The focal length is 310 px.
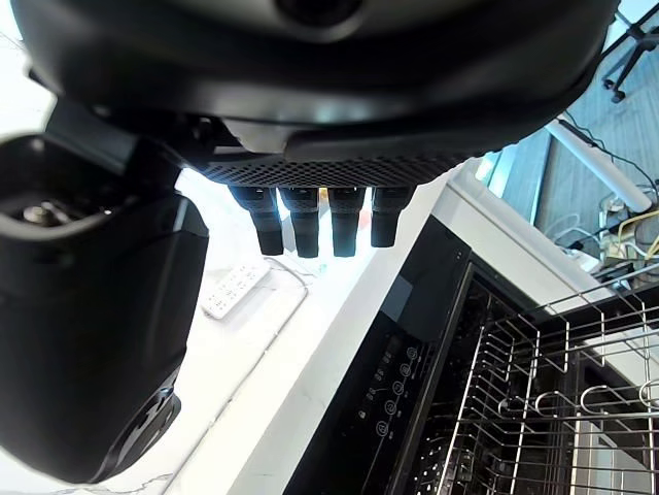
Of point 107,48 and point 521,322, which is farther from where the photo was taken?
point 521,322

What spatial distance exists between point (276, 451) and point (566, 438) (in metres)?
0.44

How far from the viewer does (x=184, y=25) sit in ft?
0.13

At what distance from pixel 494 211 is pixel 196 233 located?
698 millimetres

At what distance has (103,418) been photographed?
70mm

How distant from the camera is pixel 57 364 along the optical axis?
2.37 inches

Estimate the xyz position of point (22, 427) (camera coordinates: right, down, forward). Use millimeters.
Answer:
(-65, 36, 65)

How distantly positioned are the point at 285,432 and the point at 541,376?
433 mm

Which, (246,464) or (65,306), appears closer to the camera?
(65,306)

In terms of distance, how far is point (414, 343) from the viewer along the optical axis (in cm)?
42.6

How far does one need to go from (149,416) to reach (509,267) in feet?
2.07

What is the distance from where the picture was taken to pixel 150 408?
0.08 meters

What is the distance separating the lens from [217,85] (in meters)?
0.05

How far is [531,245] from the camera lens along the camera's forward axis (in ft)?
2.11

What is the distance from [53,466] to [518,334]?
1.976ft

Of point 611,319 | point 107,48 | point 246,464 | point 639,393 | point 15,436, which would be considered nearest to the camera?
point 107,48

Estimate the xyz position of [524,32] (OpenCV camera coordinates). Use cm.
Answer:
(2.7, -3.1, 4.2)

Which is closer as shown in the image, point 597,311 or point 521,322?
point 597,311

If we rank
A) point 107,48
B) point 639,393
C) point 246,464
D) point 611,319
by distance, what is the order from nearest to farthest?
point 107,48 < point 246,464 < point 611,319 < point 639,393

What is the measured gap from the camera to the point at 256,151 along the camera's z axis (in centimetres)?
6.3

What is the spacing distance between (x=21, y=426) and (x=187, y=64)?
0.08m

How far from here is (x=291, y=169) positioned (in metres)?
0.07

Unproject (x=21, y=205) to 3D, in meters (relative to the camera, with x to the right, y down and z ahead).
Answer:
(-0.050, -0.008, 0.050)
